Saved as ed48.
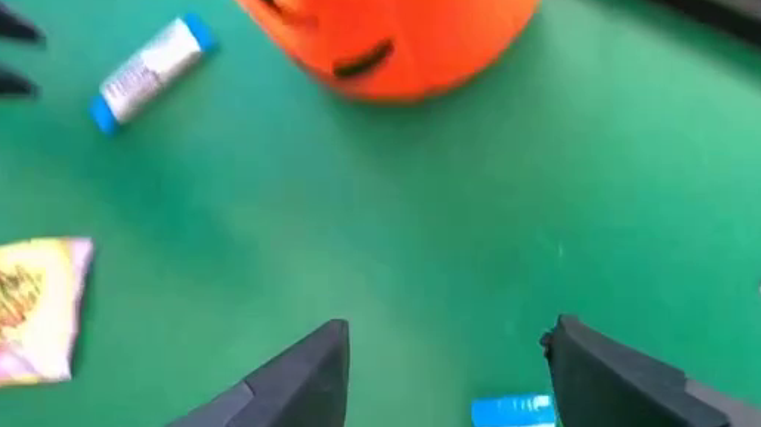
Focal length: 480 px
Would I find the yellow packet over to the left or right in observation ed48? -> left
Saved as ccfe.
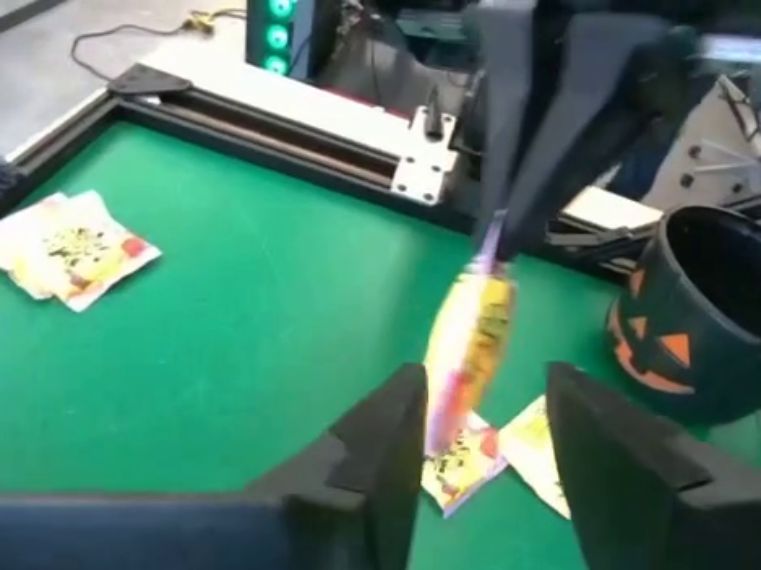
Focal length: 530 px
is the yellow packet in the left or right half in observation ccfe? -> right
